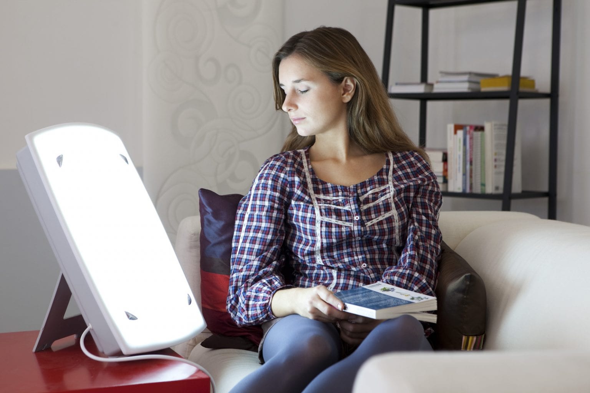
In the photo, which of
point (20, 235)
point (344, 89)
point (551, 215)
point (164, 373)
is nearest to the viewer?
point (164, 373)

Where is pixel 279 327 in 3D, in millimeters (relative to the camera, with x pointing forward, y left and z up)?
(1456, 34, -293)

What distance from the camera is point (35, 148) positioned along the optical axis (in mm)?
1229

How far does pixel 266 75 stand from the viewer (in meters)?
2.85

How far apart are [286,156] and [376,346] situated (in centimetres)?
63

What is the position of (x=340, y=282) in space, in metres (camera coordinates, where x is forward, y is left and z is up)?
(1.57, -0.11, -0.21)

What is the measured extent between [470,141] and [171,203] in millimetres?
1320

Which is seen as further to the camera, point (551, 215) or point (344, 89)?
point (551, 215)

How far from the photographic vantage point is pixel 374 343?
1.25m

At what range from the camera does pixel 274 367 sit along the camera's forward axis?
4.11ft

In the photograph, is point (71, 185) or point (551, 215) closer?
point (71, 185)

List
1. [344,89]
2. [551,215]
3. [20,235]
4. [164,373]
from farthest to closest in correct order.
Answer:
1. [551,215]
2. [20,235]
3. [344,89]
4. [164,373]

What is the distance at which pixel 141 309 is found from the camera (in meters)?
1.28

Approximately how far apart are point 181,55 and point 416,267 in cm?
154

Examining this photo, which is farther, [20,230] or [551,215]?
[551,215]

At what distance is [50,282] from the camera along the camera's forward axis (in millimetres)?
2453

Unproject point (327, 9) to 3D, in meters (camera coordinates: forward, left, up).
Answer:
(3.06, -0.15, 0.88)

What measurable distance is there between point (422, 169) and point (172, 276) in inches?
28.9

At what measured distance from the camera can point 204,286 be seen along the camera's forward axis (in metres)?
1.70

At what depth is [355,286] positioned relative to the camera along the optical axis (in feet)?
5.14

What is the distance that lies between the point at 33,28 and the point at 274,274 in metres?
1.48

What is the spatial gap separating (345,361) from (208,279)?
0.55 m

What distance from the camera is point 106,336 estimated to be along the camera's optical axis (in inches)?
48.3
